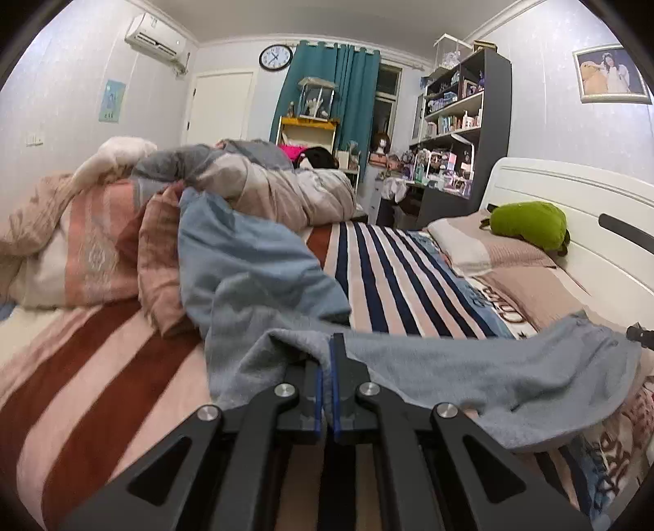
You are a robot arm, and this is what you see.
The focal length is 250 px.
<question>Measured from the camera, is point (221, 316) farther than point (204, 82)?
Options: Yes | No</question>
<answer>No</answer>
<question>Measured from the camera, is point (238, 112) farther than point (468, 203)?
Options: No | Yes</question>
<answer>Yes</answer>
<question>Measured from the camera, is point (438, 262) farther than point (307, 142)?
Options: Yes | No</question>
<answer>No</answer>
<question>Can you tell if point (377, 229) is more than 3 m away from the camera?
Options: No | Yes</question>
<answer>No</answer>
